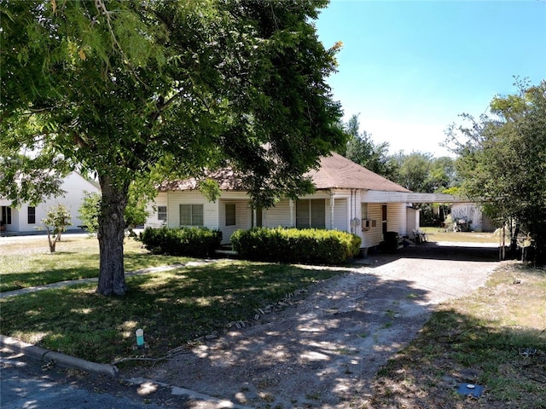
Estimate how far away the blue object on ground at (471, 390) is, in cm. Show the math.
Edge pixels: (457, 387), (482, 392)
Physical size ≈ 26.8 cm
Size in the image = sqrt((482 - 457)^2 + (392 - 387)^2) = 25 px
Focal length ≈ 400 px
Depth = focal length * physical size / size in the image = 400 * 26.8 / 25 = 428.8 cm
